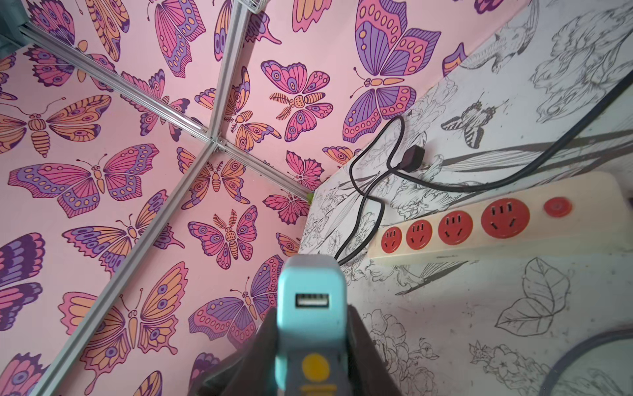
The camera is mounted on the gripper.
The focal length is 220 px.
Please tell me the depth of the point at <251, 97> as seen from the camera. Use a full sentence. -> The depth of the point at <251, 97> is 62.8 cm.
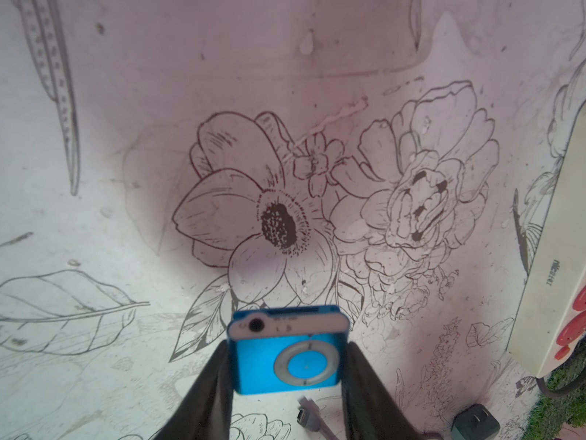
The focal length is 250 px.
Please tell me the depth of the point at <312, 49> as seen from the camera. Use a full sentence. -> The depth of the point at <312, 49> is 8.6 cm.
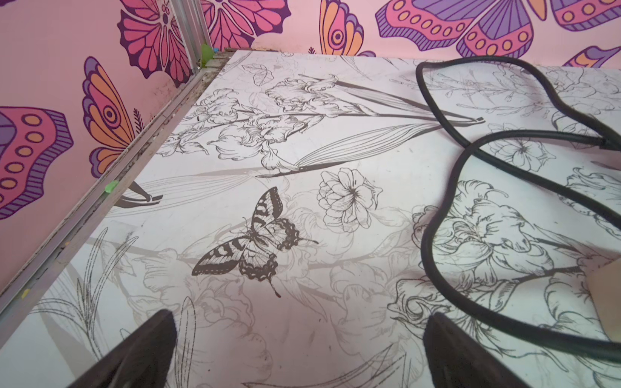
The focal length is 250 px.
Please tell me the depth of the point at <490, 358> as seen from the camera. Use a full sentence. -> The depth of the point at <490, 358> is 7.2 cm.
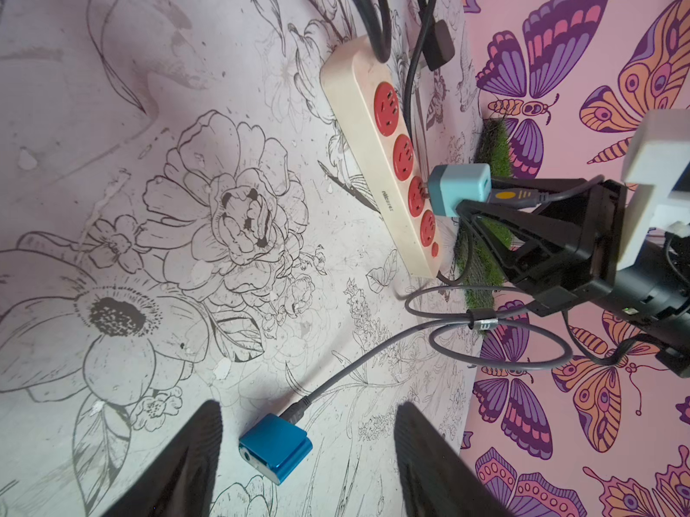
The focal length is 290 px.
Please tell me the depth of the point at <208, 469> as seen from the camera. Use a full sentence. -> The depth of the point at <208, 469> is 8.1 cm.
